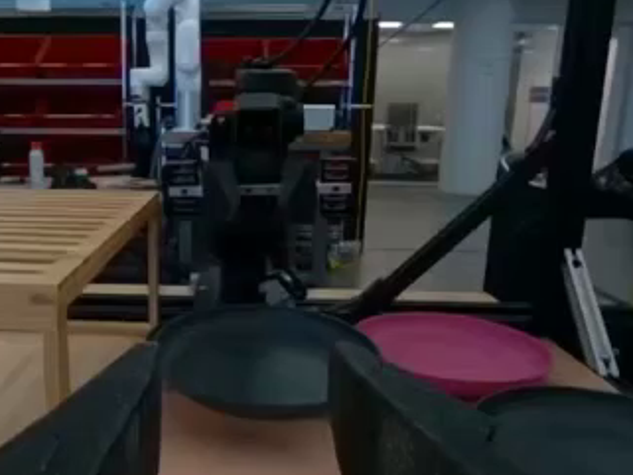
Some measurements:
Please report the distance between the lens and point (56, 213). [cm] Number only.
54
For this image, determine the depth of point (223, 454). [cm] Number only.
48
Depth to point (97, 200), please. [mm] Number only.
624
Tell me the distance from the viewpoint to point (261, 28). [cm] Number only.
428
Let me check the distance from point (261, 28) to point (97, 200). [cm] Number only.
389
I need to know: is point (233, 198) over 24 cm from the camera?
Yes
